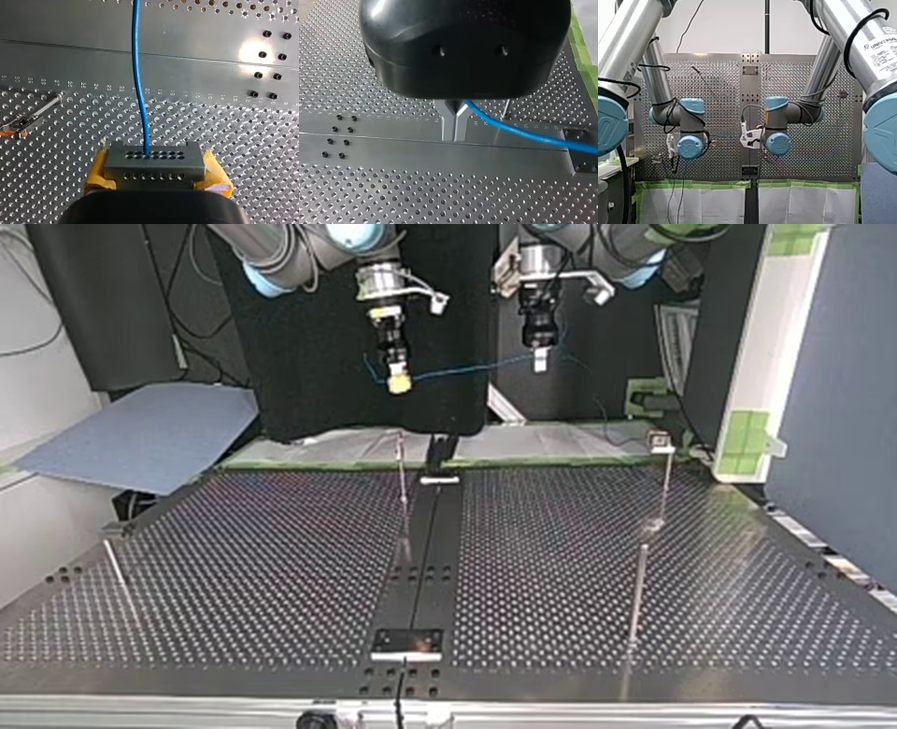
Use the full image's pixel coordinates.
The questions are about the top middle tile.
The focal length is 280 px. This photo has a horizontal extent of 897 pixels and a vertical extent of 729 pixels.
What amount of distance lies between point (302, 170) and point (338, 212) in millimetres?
109

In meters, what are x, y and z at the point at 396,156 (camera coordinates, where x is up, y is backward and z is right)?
(-0.081, -0.513, -0.095)

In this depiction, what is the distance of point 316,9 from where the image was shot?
2.740ft

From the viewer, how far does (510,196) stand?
475 millimetres

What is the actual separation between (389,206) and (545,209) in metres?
0.253

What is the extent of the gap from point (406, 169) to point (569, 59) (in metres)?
0.507

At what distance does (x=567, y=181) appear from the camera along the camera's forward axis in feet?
1.650

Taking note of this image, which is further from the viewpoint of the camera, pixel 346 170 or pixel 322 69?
pixel 322 69

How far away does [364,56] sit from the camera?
70.6cm

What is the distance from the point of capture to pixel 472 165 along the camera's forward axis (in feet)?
1.677

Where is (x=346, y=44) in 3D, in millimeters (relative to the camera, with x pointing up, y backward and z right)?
(176, -732, -266)

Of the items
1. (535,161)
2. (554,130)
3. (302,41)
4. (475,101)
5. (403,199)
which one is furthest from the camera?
(302,41)

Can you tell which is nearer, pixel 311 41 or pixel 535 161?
pixel 535 161

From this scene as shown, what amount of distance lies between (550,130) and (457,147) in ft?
0.639

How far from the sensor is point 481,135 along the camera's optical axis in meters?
0.559

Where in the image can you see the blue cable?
(531, 135)

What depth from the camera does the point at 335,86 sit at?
24.67 inches

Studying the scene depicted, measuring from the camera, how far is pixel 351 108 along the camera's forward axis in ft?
1.915
